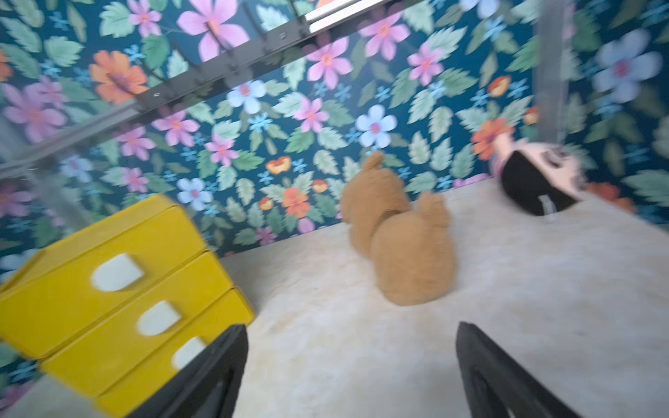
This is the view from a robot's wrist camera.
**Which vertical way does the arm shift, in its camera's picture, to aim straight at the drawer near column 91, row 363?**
Down.

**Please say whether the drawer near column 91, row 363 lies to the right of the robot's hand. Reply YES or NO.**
NO.

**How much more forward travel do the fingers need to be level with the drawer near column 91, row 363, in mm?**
97 mm.

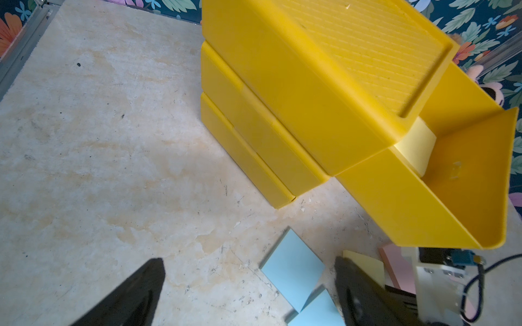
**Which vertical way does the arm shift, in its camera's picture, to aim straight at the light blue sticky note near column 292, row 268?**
Down.

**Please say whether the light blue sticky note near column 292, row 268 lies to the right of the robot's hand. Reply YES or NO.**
YES.

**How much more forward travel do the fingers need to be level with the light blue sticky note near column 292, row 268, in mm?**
116 mm.

